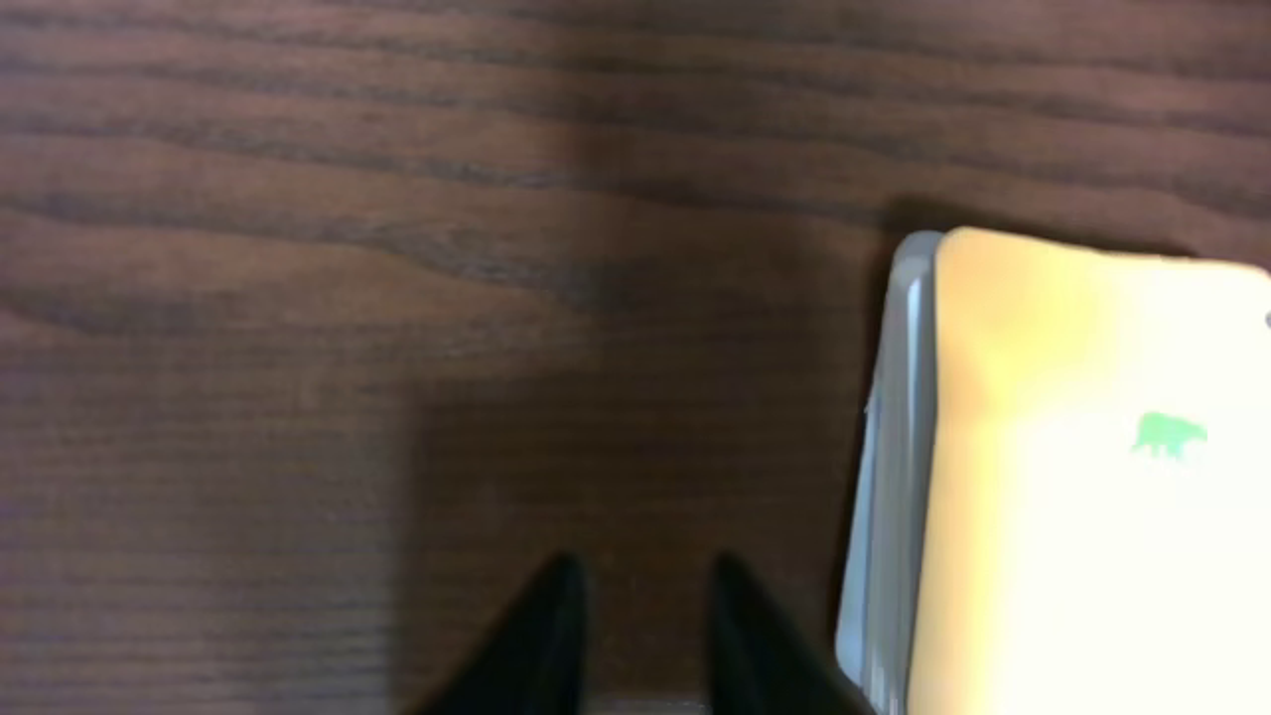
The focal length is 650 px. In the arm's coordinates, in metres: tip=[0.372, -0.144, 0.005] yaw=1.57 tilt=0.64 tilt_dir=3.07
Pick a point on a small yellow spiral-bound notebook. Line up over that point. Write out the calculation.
Small yellow spiral-bound notebook: pixel (1097, 578)
Going straight down, the gripper lands at: (629, 571)
Gap right in the picture ≈ 0.071 m
Gap up in the picture ≈ 0.001 m
Picture right, in the arm's axes = (cos(yaw), sin(yaw)) = (cos(1.57), sin(1.57)) = (0.001, 1.000)
Picture up, in the arm's axes = (-sin(yaw), cos(yaw)) = (-1.000, 0.001)
Move = gap right · picture right + gap up · picture up = 0.071 · (0.001, 1.000) + 0.001 · (-1.000, 0.001) = (-0.001, 0.071) m
Goal = tip + move = (0.372, -0.144) + (-0.001, 0.071) = (0.371, -0.073) m
Length of the move = √((-0.001)² + 0.071²) = 0.071 m
Lined up before the move (within 0.02 m)? 0.071 ≥ 0.02, so no
